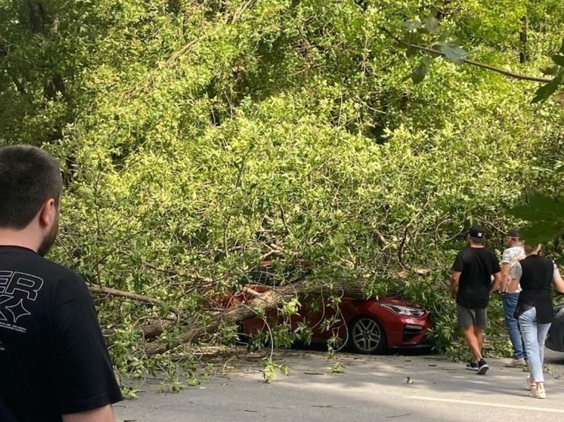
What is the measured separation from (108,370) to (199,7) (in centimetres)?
1408

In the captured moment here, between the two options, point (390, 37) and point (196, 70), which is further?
point (196, 70)

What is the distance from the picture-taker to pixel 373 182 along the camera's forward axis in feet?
34.1

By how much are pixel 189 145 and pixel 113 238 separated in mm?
3825

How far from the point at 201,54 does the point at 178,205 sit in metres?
5.45

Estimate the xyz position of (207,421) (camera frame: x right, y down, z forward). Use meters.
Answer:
(-0.66, 1.86, 7.20)

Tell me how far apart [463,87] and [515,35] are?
619 centimetres

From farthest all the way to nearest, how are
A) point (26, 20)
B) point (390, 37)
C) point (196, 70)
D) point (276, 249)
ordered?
point (26, 20)
point (196, 70)
point (276, 249)
point (390, 37)

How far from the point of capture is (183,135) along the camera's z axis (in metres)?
13.7

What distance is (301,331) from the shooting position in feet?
31.4

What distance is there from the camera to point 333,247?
32.3 feet

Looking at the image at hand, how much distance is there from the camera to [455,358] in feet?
36.2

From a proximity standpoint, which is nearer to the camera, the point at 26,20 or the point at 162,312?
the point at 162,312

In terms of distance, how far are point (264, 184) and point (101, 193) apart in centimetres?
188

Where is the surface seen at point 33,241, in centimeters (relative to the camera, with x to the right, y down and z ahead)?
(-64, 8, 210)

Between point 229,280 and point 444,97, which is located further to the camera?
point 444,97

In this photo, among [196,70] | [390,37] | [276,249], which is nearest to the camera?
[390,37]

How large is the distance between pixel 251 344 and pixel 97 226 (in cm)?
232

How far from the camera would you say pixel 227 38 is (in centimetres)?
1476

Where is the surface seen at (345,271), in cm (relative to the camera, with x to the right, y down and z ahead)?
(80, 76, 1023)

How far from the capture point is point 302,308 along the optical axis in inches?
429

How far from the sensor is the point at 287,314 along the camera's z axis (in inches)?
373

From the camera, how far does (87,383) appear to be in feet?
6.46
